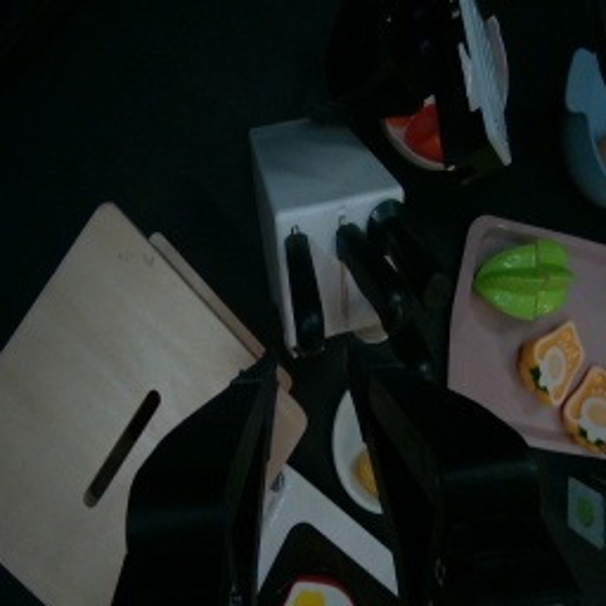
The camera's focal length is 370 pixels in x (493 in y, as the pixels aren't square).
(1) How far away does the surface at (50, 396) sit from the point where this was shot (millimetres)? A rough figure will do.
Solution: roughly 195 mm
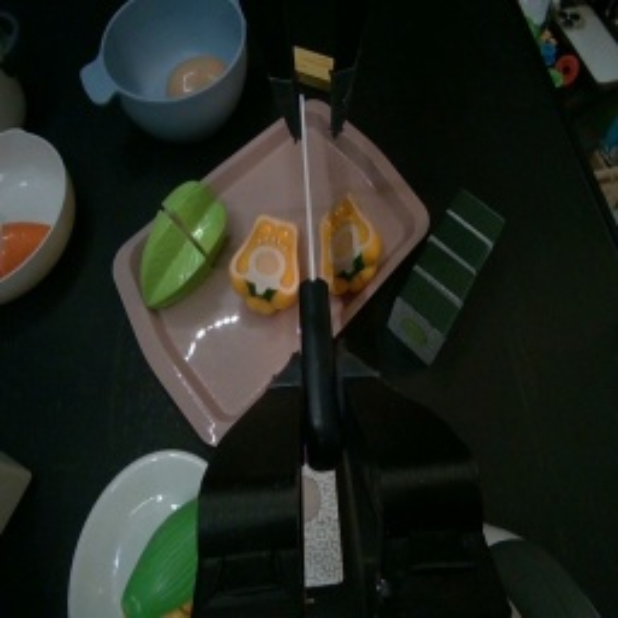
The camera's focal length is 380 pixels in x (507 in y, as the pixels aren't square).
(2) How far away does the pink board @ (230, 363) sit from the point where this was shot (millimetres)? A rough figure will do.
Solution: roughly 267 mm
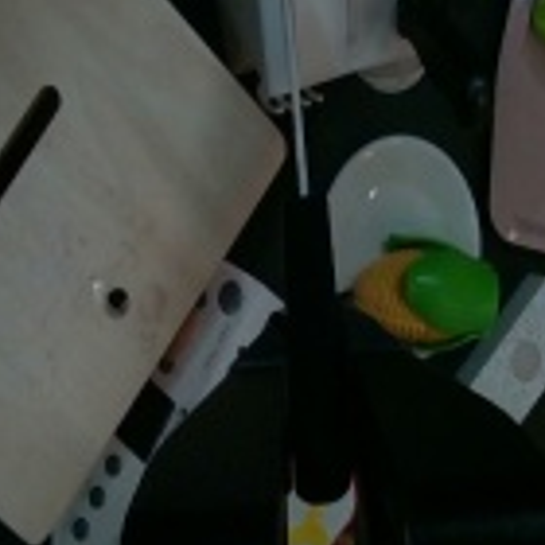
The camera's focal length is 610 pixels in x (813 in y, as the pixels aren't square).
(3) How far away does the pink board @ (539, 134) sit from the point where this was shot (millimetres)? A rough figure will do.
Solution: roughly 360 mm
